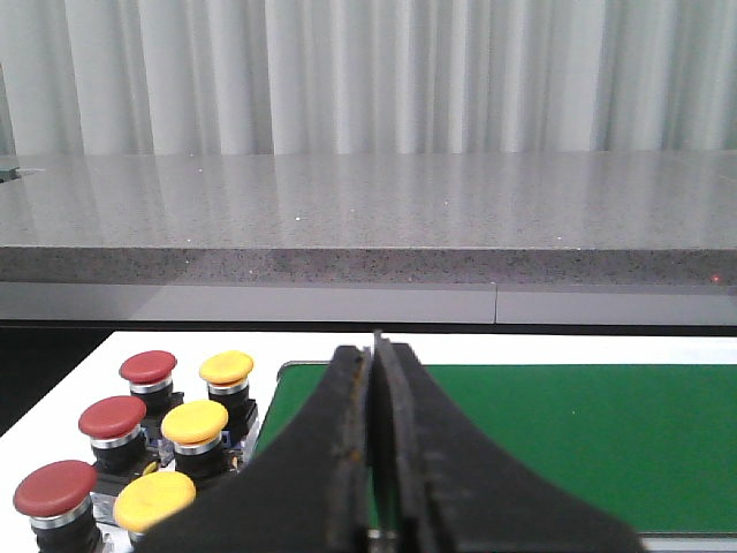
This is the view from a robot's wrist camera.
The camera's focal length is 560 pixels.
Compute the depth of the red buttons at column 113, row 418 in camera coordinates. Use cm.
34.4 centimeters
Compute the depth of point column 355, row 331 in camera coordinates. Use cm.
61.5 centimeters
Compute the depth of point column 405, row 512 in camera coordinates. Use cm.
7.3 centimeters
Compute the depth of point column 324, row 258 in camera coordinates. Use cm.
58.5 centimeters
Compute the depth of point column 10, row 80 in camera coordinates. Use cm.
108.1 centimeters
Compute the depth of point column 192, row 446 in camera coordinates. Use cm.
33.2 centimeters
